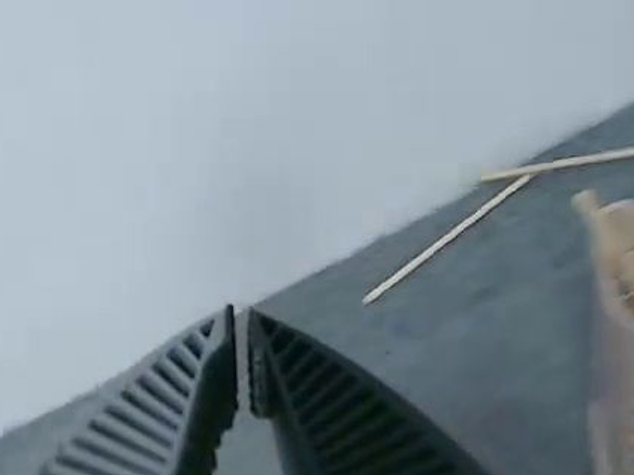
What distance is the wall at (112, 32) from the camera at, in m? Roughly 0.367 meters.
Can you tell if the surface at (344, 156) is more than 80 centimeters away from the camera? no
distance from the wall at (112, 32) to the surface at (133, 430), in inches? Looks like 12.6 inches.
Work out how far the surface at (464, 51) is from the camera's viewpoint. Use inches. 19.2 inches.
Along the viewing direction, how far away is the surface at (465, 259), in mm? Estimated at 510 millimeters.
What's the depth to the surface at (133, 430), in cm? Somewhere near 9.4 centimeters.
